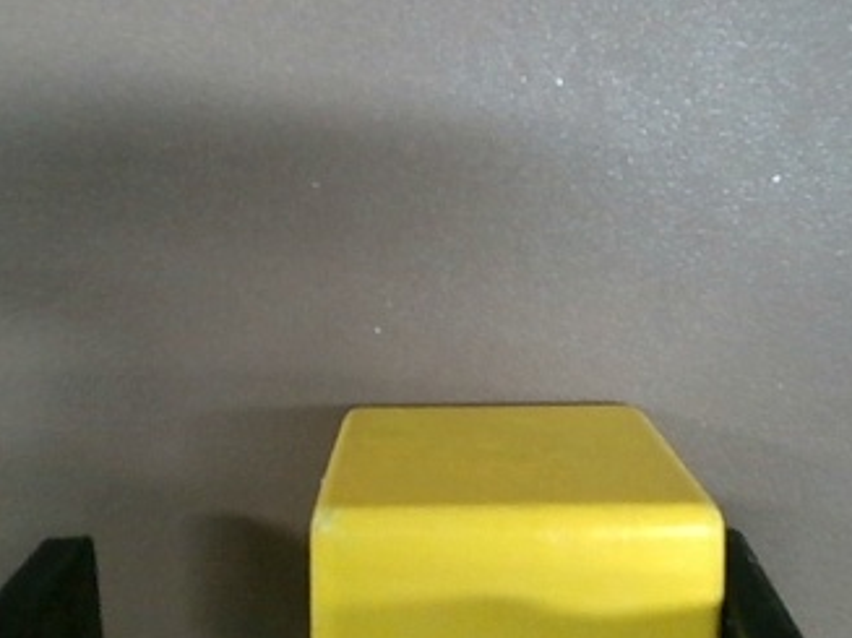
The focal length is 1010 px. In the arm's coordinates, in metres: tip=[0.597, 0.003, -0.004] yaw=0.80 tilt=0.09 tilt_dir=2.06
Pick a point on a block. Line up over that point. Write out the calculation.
Block: pixel (514, 608)
Going straight down, the gripper lands at: (396, 558)
Error right in the image: about 0.016 m
Error up in the image: about 0.011 m, after correcting for the viewing angle (in raw pixels, the point is below the landing spot)
Image right, in the arm's axes = (cos(yaw), sin(yaw)) = (cos(0.80), sin(0.80)) = (0.697, 0.717)
Image up, in the arm's axes = (-sin(yaw), cos(yaw)) = (-0.717, 0.697)
Move = error right * image right + error up * image up = 0.016 * (0.697, 0.717) + 0.011 * (-0.717, 0.697) = (0.003, 0.019) m
Target = tip + move = (0.597, 0.003) + (0.003, 0.019) = (0.600, 0.022) m
Length of the move = sqrt(0.003^2 + 0.019^2) = 0.019 m
Lined up already (within 0.02 m)? 0.019 < 0.02, so yes
